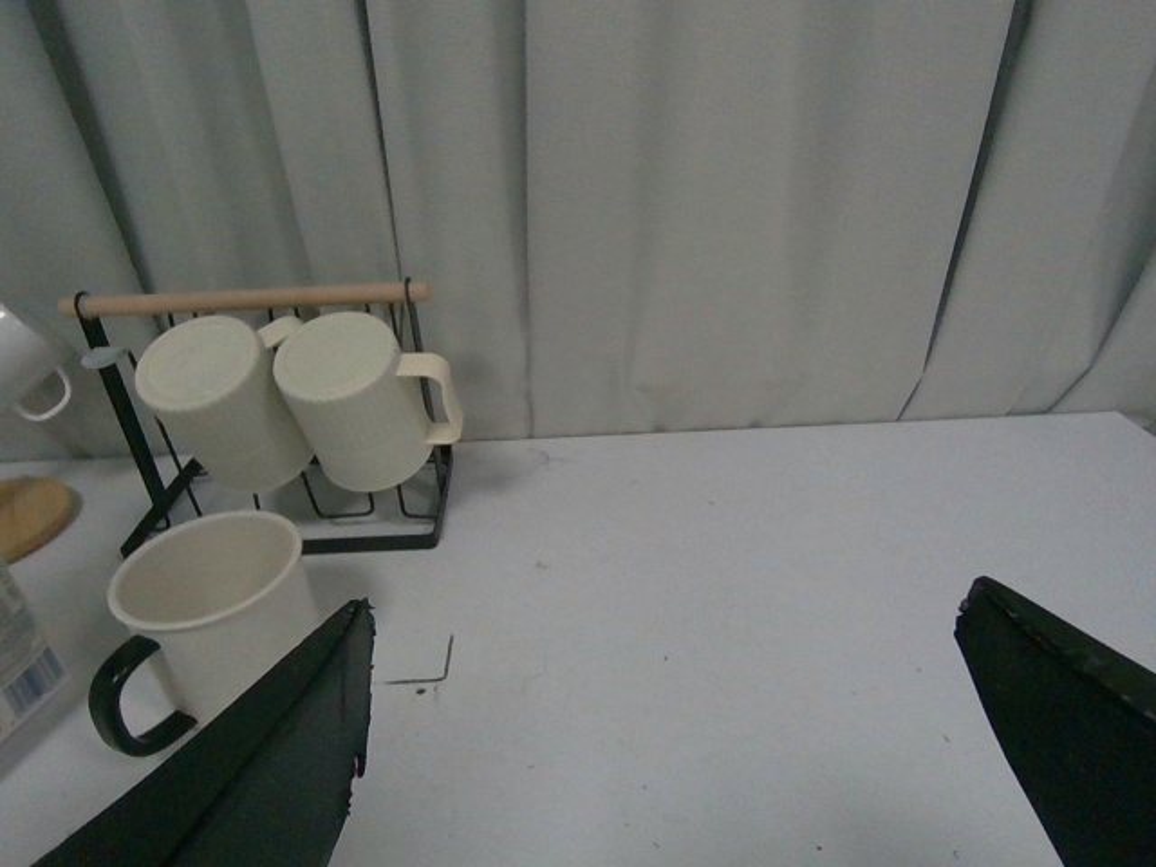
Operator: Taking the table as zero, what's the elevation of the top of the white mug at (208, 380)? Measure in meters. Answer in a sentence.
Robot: The top of the white mug at (208, 380) is 0.173 m above the table.
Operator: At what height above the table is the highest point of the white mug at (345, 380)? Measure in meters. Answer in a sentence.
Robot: The top of the white mug at (345, 380) is 0.171 m above the table.
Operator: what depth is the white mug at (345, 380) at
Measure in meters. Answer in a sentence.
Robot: The depth at the white mug at (345, 380) is 0.423 m.
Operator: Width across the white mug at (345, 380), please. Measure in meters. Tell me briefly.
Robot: The white mug at (345, 380) is roughly 0.098 m across.
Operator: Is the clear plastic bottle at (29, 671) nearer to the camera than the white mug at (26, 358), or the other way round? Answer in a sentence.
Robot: Comparing how far the white mug at (26, 358) and the clear plastic bottle at (29, 671) are from the camera, the nearer is the clear plastic bottle.
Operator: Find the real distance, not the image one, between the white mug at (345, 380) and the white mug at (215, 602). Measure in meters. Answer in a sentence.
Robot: The distance from the white mug at (345, 380) to the white mug at (215, 602) is 0.154 m.
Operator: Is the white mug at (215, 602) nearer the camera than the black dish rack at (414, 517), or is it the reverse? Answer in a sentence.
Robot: The nearer to the camera, of the white mug at (215, 602) and the black dish rack at (414, 517), is the white mug.
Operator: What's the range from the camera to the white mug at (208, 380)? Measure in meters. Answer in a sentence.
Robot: Relative to the camera, the white mug at (208, 380) sits at a depth of 0.421 m.
